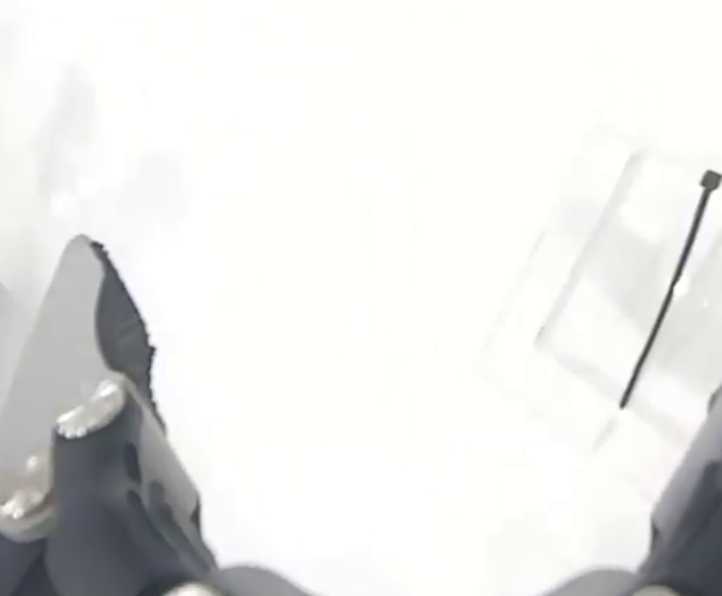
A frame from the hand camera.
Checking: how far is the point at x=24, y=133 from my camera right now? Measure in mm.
Its depth is about 491 millimeters.
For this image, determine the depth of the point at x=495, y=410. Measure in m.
Close to 0.259 meters.
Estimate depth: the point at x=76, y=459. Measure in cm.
Looks like 8.0 centimeters.
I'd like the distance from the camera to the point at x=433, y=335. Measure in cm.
Close to 27.4 centimeters.
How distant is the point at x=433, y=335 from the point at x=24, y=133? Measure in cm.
About 38.0 centimeters apart.
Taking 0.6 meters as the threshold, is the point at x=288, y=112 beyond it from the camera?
nope
